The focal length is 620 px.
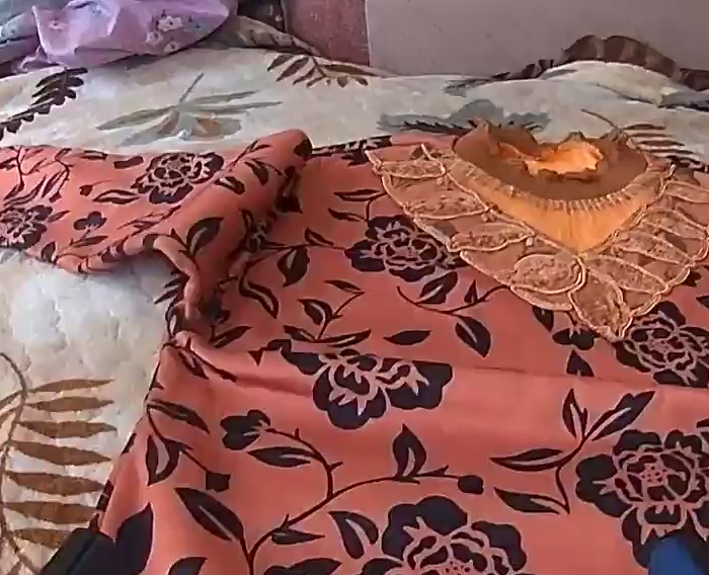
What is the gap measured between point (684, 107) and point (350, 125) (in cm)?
35.8

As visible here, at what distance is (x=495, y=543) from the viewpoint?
0.224 metres

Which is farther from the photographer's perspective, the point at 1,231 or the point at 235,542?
the point at 1,231

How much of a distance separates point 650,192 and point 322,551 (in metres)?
0.359

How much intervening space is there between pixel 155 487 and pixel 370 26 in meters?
0.574

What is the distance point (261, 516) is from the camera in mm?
242

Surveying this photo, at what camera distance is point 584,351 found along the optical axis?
0.316 metres

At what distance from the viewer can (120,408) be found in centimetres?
30.0

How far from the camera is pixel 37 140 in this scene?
571 mm

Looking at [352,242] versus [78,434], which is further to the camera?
[352,242]

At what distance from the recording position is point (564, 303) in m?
0.352

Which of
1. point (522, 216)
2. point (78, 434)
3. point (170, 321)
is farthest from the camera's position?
point (522, 216)

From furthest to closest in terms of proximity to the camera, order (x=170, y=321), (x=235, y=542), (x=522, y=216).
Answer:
1. (x=522, y=216)
2. (x=170, y=321)
3. (x=235, y=542)

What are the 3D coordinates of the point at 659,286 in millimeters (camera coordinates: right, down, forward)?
(191, -4, 357)

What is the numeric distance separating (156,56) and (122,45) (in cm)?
5.4

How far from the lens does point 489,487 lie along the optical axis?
0.794 feet

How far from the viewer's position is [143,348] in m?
0.337

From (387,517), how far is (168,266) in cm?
23.5

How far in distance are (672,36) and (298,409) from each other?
61.0 cm

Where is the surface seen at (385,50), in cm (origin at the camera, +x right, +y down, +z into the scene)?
(3.3, -27.1, 67.3)

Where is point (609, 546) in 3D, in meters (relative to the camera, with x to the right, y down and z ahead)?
(0.101, 0.101, 0.216)

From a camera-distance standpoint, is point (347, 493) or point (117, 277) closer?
point (347, 493)

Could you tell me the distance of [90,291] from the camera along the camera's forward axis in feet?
1.245
